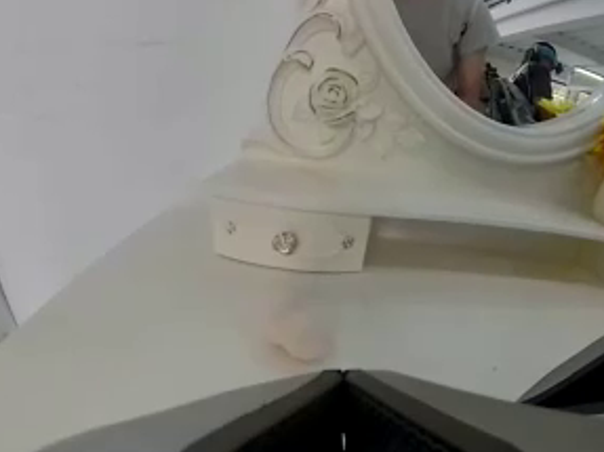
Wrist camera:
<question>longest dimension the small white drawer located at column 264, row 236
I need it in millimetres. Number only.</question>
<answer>167</answer>
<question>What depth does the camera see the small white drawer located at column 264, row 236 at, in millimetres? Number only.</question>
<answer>329</answer>
